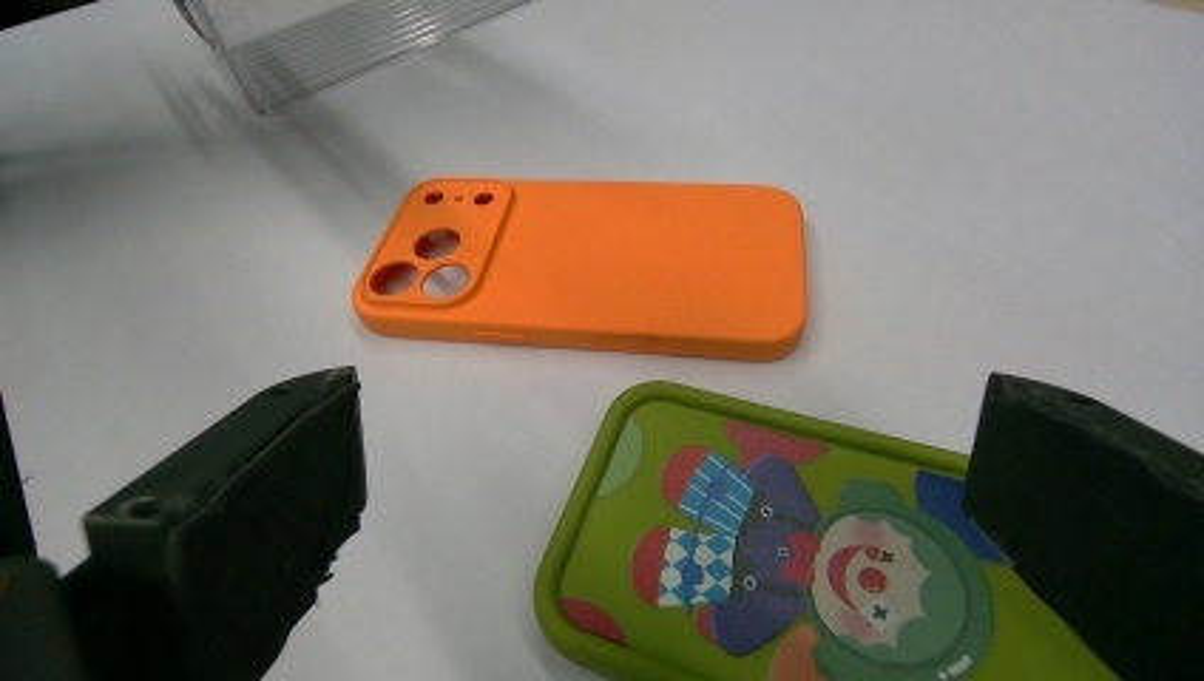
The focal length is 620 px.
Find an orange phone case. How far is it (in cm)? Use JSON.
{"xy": [597, 262], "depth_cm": 21.0}
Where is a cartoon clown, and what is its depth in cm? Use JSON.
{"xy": [793, 554], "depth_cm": 14.3}
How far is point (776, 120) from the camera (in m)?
0.273
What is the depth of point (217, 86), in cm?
35.1
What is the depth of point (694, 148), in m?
0.265
